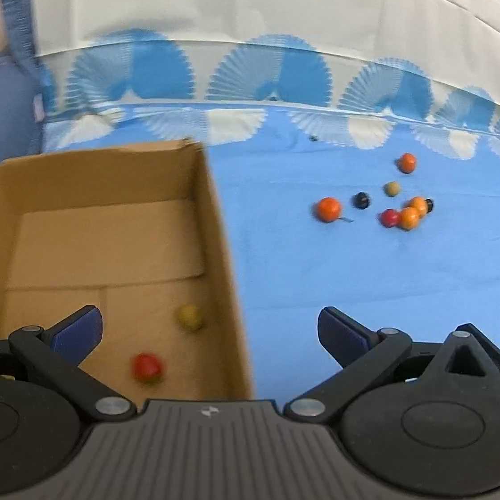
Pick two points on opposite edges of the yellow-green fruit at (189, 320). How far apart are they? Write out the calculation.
Actual size ≈ 3.1 cm
Edges: (185, 304), (193, 331)
Size in the image = √((193 − 185)² + (331 − 304)²) = 28 px
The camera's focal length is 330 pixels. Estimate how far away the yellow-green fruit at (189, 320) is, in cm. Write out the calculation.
Distance = focal length × actual size ÷ size in the image = 330 × 3.1 ÷ 28 = 36.5 cm
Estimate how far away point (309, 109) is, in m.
0.668
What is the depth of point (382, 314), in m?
0.402
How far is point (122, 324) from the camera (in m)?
0.360
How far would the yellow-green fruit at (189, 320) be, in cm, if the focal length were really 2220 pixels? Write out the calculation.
Distance = focal length × actual size ÷ size in the image = 2220 × 3.1 ÷ 28 = 245.8 cm
